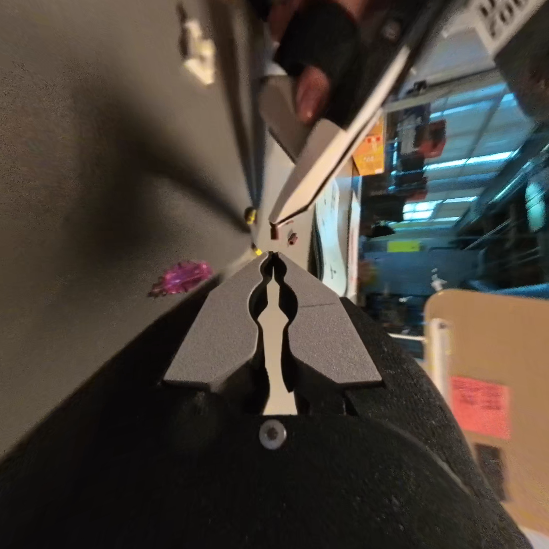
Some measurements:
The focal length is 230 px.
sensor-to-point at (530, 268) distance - 376.0 cm
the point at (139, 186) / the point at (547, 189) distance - 498.1 cm
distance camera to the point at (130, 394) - 6.2 cm
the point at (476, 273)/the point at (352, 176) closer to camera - The point at (352, 176)
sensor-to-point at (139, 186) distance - 8.2 cm
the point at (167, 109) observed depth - 9.1 cm
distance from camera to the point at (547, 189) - 313.7 cm
